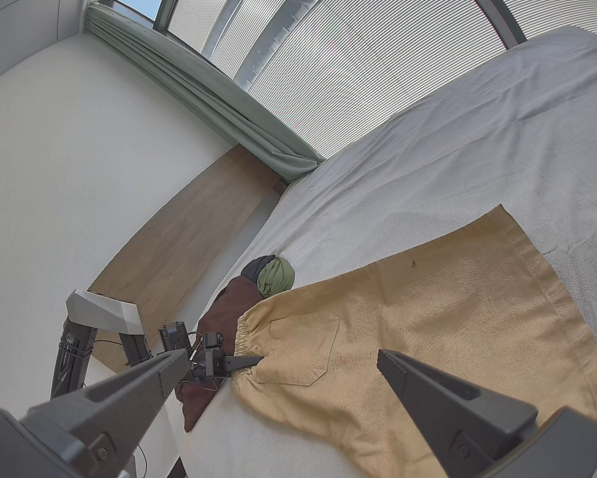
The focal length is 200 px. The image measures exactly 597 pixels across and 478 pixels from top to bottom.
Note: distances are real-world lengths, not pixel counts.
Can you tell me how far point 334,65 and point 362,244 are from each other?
1.050 m

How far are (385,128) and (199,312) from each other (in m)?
1.205

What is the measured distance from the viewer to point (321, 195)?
0.777m

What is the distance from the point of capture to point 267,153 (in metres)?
1.255

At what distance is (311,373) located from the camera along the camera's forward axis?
225 mm

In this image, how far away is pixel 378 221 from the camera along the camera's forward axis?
0.407 metres

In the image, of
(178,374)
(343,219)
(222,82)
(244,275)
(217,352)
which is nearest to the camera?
(178,374)

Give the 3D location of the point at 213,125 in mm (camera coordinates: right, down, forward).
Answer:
(-571, -787, 1241)

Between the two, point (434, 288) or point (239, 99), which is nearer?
point (434, 288)

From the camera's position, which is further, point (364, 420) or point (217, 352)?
point (217, 352)

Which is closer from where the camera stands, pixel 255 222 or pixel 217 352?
pixel 217 352

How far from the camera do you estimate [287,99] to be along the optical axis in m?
1.091

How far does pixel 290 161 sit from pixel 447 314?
123.9cm

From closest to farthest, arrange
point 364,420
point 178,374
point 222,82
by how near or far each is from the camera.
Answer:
point 178,374 → point 364,420 → point 222,82

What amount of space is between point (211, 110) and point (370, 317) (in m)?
1.441

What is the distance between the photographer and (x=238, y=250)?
43.31 inches

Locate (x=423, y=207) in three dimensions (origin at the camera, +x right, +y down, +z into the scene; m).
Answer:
(0.221, -0.056, 0.331)

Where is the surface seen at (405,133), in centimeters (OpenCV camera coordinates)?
(36.9, -35.7, 61.7)

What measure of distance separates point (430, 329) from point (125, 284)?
1.049 metres

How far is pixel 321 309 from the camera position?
1.027 feet

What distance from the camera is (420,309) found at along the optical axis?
21.0 centimetres

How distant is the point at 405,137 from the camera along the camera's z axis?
60.0cm

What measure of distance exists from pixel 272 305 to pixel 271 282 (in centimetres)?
15.0
